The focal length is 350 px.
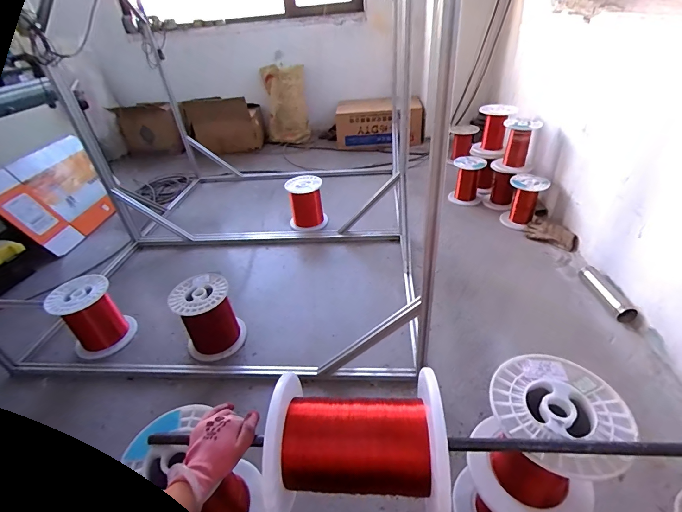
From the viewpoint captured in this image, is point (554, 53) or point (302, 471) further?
point (554, 53)

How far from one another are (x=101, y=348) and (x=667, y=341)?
190.2 cm

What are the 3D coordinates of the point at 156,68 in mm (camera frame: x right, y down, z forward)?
(-1170, -1190, 2212)

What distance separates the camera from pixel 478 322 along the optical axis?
1.26 metres

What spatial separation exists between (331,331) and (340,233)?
579 millimetres

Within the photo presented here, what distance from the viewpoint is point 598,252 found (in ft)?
4.46

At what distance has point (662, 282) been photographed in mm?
1076

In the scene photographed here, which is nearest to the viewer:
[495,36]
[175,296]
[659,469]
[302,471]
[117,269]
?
[302,471]

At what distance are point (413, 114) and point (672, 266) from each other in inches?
39.10

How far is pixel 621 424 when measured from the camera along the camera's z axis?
0.52 m

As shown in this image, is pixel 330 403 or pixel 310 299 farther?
pixel 310 299

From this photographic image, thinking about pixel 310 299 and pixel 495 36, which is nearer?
pixel 310 299

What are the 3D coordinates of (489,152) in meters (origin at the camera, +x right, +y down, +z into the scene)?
(0.833, -0.582, 1.959)

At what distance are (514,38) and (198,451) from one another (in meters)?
2.54

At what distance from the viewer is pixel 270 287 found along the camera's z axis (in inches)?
61.67

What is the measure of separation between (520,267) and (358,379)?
866 millimetres

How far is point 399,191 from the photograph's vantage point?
1594mm

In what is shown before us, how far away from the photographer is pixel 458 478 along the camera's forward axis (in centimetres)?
85.4

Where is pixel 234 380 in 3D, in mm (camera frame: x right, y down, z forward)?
(-353, 410, 1152)

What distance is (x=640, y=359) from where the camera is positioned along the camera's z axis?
1.05 meters

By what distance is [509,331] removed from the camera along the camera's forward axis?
3.964 ft

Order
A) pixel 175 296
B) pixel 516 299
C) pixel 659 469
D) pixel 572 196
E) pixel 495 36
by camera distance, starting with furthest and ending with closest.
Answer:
1. pixel 495 36
2. pixel 572 196
3. pixel 516 299
4. pixel 175 296
5. pixel 659 469

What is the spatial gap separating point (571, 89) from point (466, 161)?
525mm
